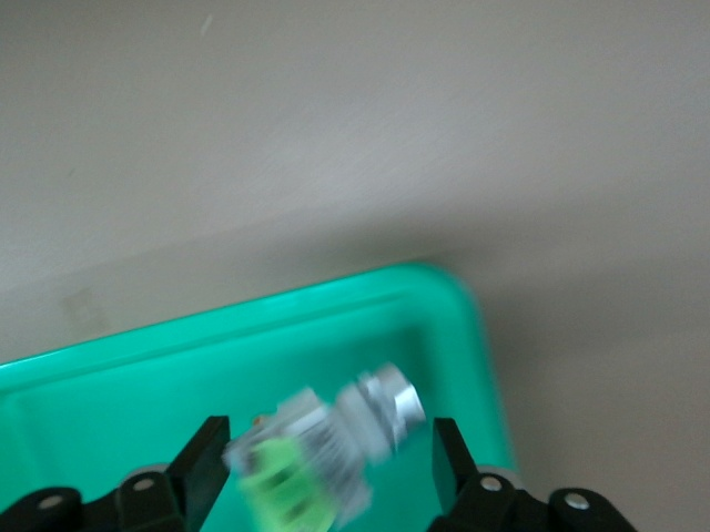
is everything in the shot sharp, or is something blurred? the grey and lime green object between the gripper fingers looks blurred.
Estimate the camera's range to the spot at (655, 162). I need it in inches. 9.2 inches
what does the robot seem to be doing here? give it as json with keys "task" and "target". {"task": "picking up or placing an object at a tray", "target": "grey and lime green mechanical-looking part"}
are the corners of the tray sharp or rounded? the corner you can see is rounded.
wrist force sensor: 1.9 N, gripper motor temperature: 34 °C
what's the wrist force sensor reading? 1.9 N
